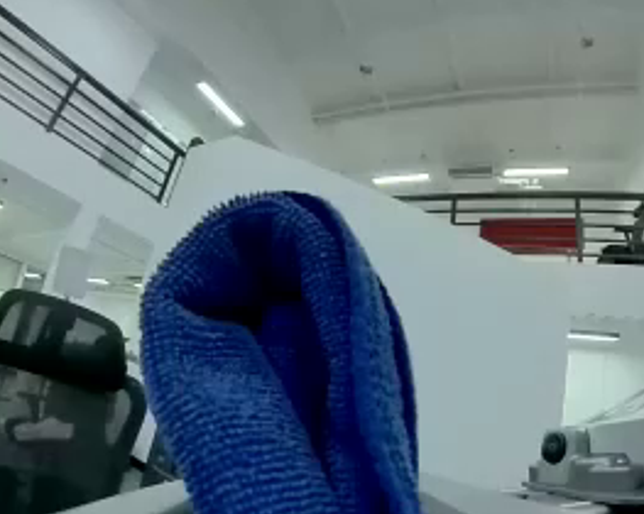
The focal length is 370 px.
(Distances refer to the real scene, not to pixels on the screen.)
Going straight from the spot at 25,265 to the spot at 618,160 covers 32.0 ft.
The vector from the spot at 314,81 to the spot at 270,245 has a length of 20.1 ft.
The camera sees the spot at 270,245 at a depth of 0.3 ft.
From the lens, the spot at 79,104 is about 10.8 ft away.
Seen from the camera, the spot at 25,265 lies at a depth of 16.2 ft.
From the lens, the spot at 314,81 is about 18.2 ft away.
